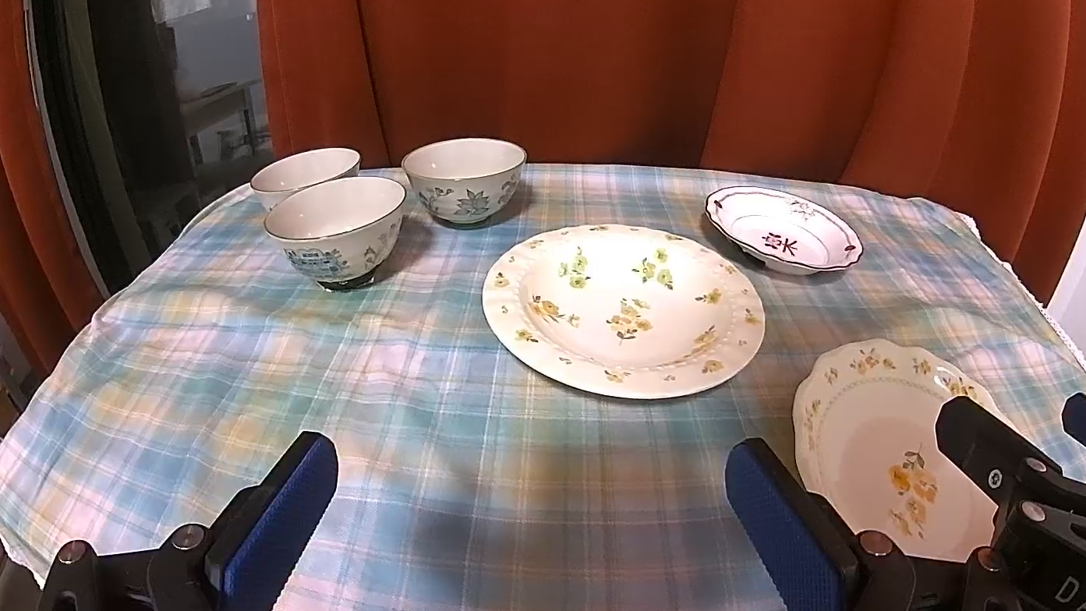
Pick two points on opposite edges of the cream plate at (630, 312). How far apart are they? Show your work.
Actual span ≈ 20.0 cm
Edges: (482, 296), (763, 326)
Span in pixels = √((763 - 482)² + (326 - 296)²) = 283 px
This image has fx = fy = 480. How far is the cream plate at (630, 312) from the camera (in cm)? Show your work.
Depth = focal length · actual span / span in pixels = 480 · 20.0 / 283 = 33.9 cm
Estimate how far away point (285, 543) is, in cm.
7.6
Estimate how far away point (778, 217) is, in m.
0.498
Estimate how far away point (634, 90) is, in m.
0.551
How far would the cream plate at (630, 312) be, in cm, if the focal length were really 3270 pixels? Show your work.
Depth = focal length · actual span / span in pixels = 3270 · 20.0 / 283 = 231.1 cm
